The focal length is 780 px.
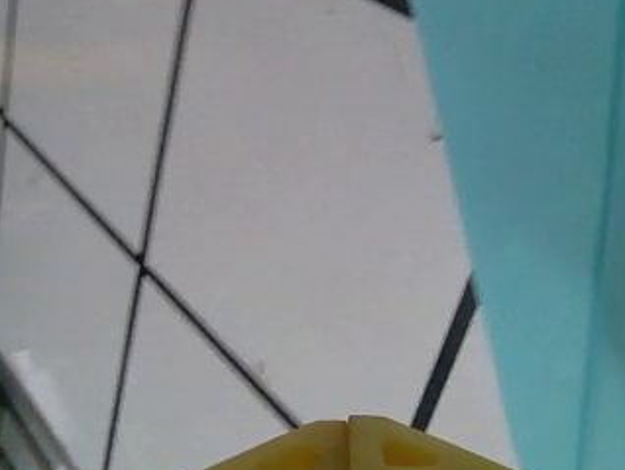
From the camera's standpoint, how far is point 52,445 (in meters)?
0.296

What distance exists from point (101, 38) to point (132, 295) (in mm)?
76

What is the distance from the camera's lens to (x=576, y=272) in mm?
123

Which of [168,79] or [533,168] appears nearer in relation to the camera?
[533,168]

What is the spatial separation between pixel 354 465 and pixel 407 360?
0.252 ft

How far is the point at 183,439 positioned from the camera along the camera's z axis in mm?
224

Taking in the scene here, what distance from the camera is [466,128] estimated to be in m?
0.134

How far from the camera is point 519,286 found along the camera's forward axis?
0.433 feet

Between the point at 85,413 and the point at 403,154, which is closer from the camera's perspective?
the point at 403,154

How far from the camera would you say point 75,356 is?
0.882 feet

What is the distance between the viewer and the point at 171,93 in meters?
0.199

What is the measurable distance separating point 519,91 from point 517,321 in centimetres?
3.9

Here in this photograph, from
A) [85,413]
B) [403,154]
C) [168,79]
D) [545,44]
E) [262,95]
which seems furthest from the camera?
[85,413]

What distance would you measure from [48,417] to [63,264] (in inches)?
2.65

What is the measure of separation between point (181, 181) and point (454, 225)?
88 millimetres

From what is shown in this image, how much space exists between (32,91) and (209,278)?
10.9 centimetres

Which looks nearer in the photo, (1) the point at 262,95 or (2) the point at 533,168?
(2) the point at 533,168

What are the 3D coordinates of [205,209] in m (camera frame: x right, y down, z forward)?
(-0.027, -0.007, 0.197)

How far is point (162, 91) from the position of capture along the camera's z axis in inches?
7.97

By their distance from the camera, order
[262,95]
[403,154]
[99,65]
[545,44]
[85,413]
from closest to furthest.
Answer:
[545,44]
[403,154]
[262,95]
[99,65]
[85,413]

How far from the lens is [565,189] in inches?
4.82

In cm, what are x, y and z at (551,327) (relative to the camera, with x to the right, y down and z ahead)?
(4.0, 1.5, 12.9)

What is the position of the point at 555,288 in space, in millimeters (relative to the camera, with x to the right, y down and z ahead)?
(40, 9, 127)
